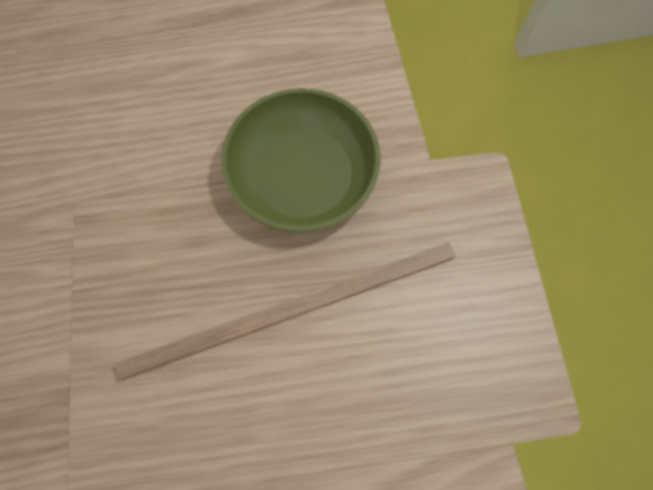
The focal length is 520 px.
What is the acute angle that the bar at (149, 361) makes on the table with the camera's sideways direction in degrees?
approx. 20 deg
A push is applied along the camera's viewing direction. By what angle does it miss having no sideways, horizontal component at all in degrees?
approx. 19 deg
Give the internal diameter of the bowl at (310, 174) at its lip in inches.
approx. 5 inches
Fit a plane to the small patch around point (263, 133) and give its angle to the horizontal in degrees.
approx. 38 deg
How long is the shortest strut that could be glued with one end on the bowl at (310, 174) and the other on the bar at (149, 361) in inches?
approx. 2 inches
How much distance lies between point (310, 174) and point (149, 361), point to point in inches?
approx. 8 inches
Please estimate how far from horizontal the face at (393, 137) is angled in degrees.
approx. 0 deg
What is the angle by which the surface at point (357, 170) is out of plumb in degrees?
approx. 54 deg
